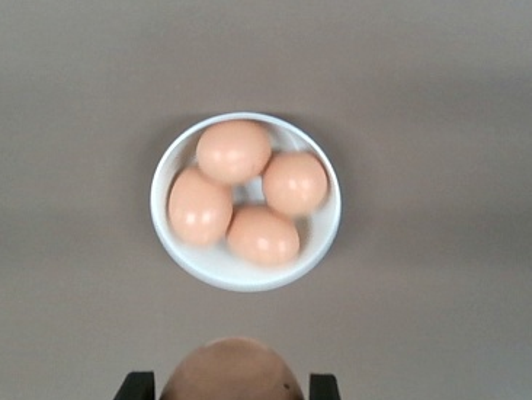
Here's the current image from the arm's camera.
When sorting by increasing size, is it an error if the brown egg located at 233,147 comes earlier than the bowl located at 217,266? Format: JSON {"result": "no"}
If a camera held a short fixed distance away must tile images to capture a whole object, which of the bowl located at 217,266 or the brown egg located at 233,147 would need fewer tiles? Format: JSON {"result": "the brown egg"}
